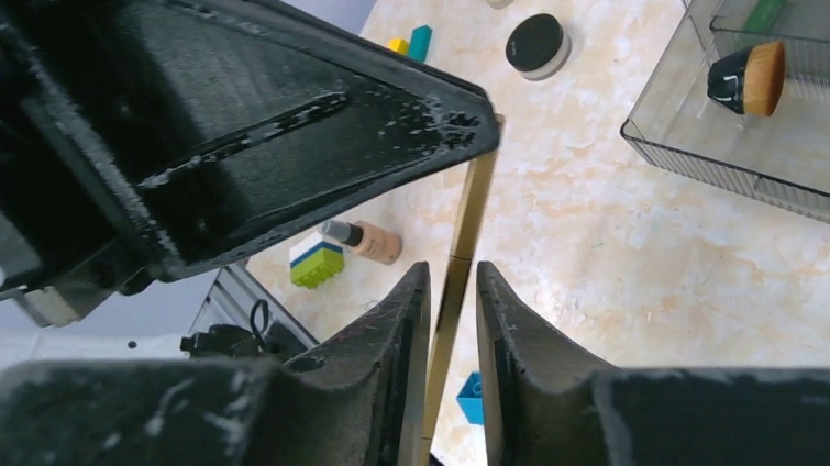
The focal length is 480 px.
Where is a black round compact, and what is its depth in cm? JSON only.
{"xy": [537, 45], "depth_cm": 47.4}
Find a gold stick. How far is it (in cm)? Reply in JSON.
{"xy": [473, 203], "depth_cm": 12.4}
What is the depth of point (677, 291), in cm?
34.6
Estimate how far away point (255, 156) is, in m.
0.110
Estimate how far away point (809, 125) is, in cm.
32.7
